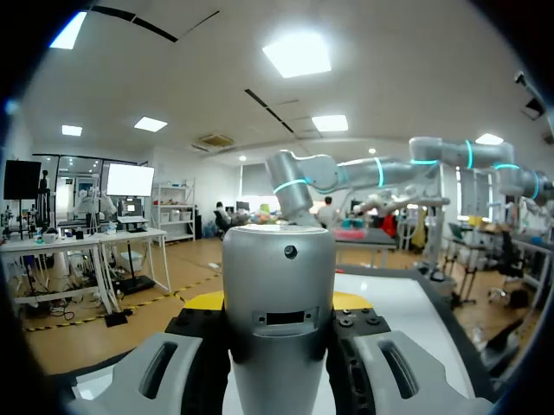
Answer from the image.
Operator: From the camera's point of view, is point x=268, y=145 or point x=281, y=124 farther away? Tell me briefly.
Robot: From the camera's viewpoint, the farther of point x=281, y=124 and point x=268, y=145 is point x=268, y=145.
Operator: From the camera's point of view, is point x=262, y=61 or point x=151, y=309 farther away? Tell me briefly.
Robot: From the camera's viewpoint, the farther of point x=151, y=309 and point x=262, y=61 is point x=262, y=61.
Operator: From the camera's point of view, is point x=138, y=137 or point x=357, y=69 farther away? Tell me briefly.
Robot: From the camera's viewpoint, the farther of point x=357, y=69 and point x=138, y=137 is point x=138, y=137.
Operator: What's the distance from my viewpoint to point x=184, y=124 in m? Tell me briefly.
Robot: Point x=184, y=124 appears at a camera distance of 2.98 m.
Operator: How far is point x=268, y=145 away from point x=138, y=137 in m? Tell me briefly.
Robot: As the crow flies, point x=268, y=145 to point x=138, y=137 is 3.33 m.
Operator: Estimate how far point x=281, y=124 lies from point x=357, y=69 in the physical scene. Report lengths in m. Tell me briefly.
Robot: The estimated distance from point x=281, y=124 to point x=357, y=69 is 1.96 m.
Operator: Give an estimate of the distance between point x=151, y=309 and point x=262, y=61. Report lengths in m. Tell me briefly.
Robot: The distance from point x=151, y=309 to point x=262, y=61 is 2.87 m.
